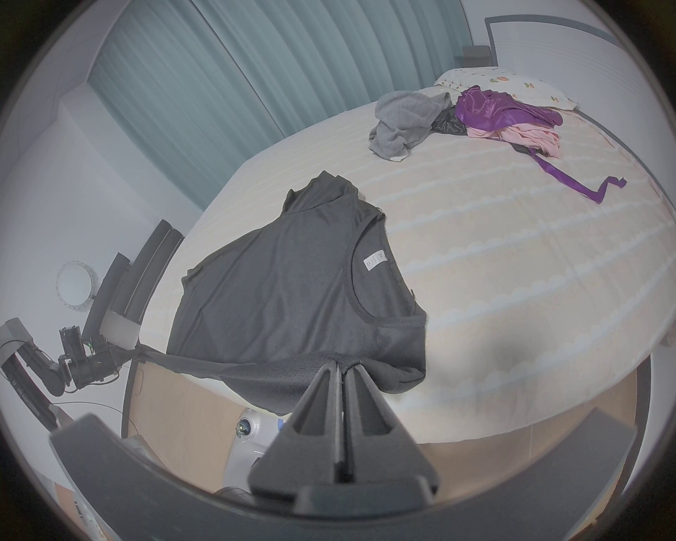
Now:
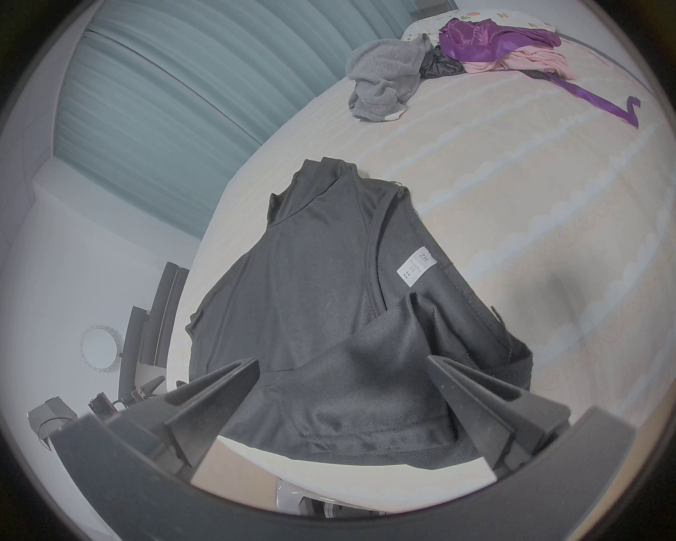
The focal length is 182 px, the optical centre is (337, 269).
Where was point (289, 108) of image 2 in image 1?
[320, 112]
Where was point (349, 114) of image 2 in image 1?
[366, 143]
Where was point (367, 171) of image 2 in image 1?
[365, 195]
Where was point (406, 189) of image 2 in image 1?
[383, 215]
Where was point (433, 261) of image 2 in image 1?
[385, 259]
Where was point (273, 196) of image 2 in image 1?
[291, 191]
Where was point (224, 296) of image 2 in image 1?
[229, 258]
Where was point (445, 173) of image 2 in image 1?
[412, 210]
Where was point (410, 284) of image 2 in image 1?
[369, 269]
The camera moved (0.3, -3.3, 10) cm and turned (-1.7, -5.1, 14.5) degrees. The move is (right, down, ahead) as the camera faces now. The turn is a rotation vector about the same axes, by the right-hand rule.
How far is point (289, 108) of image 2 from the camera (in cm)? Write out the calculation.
Same point in image 1: (320, 112)
Lens distortion: too large to triangulate
Estimated depth ≈ 104.3 cm
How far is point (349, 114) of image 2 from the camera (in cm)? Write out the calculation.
Same point in image 1: (366, 143)
Lens distortion: too large to triangulate
Estimated depth ≈ 37.1 cm
